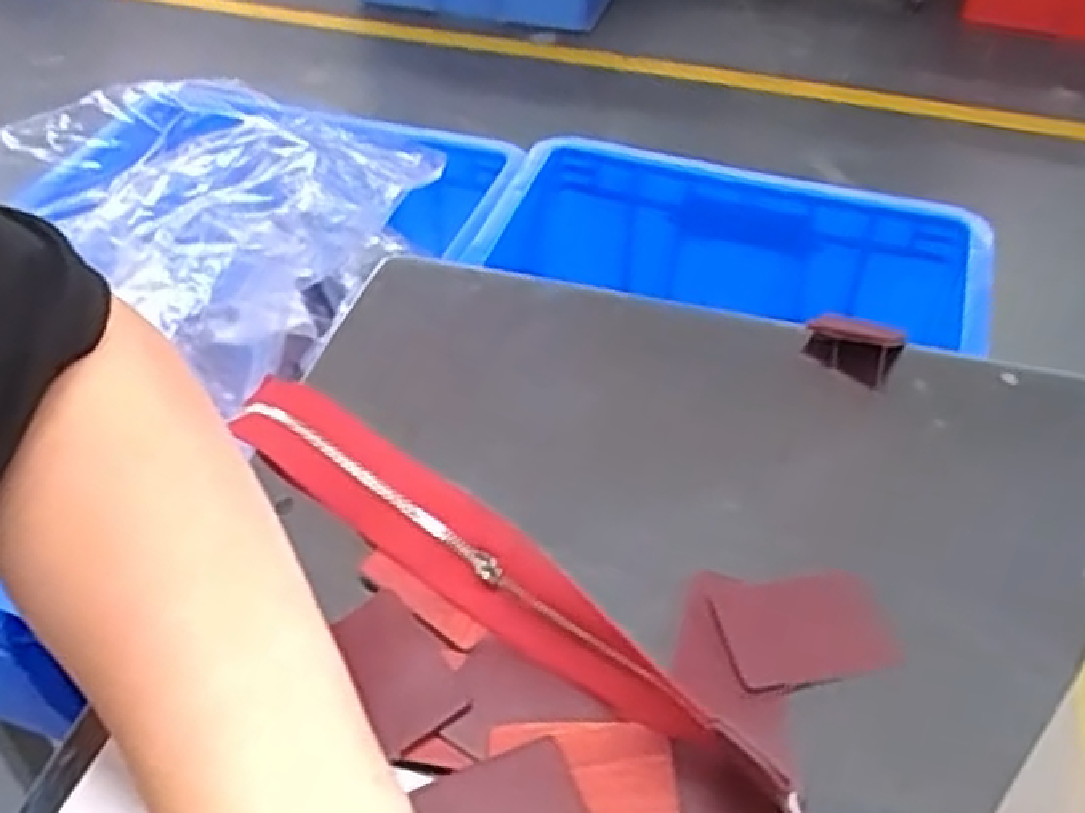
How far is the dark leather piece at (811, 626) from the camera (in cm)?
34.3
